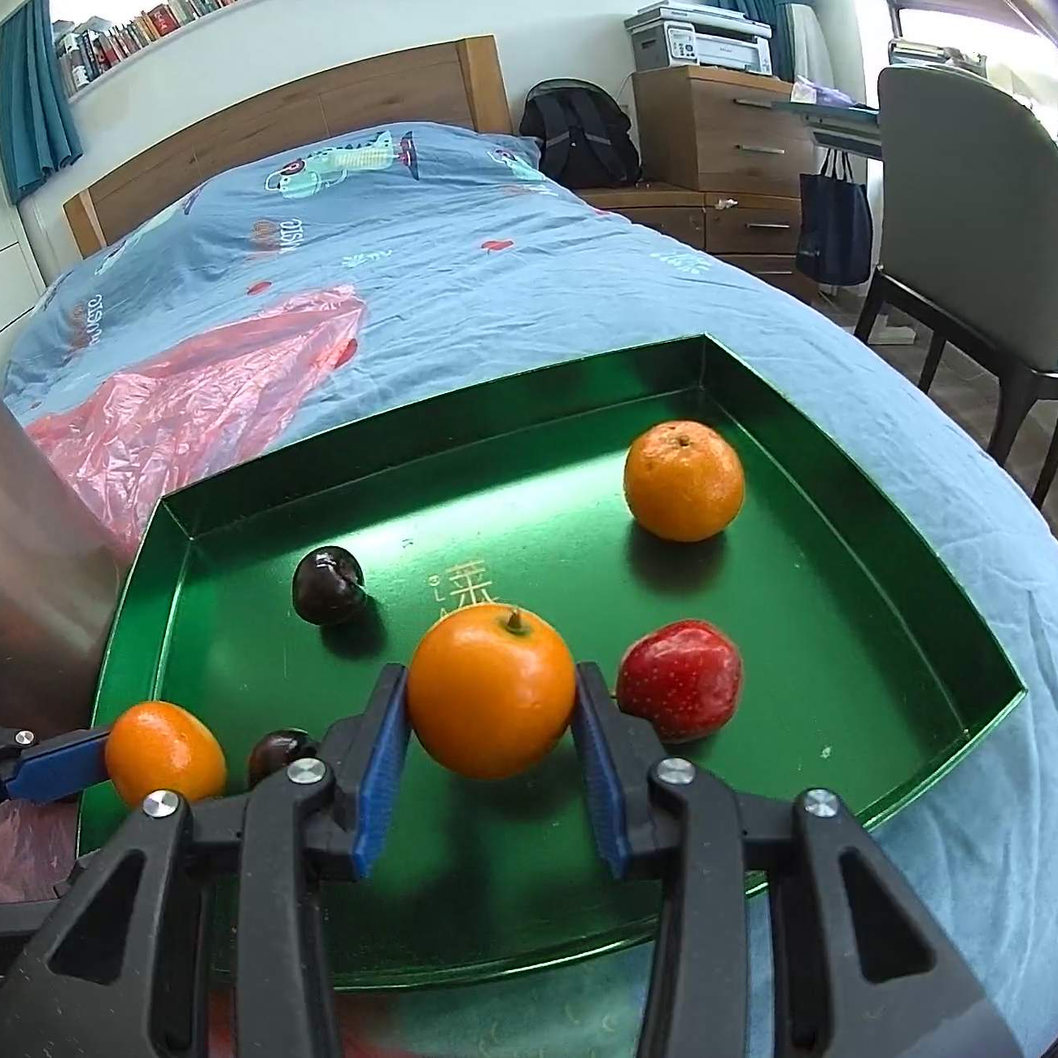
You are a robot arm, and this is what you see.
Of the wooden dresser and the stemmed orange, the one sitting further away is the wooden dresser.
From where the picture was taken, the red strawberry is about 115 mm away.
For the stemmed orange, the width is 37 mm.
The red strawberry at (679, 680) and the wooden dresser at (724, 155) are 1610 mm apart.
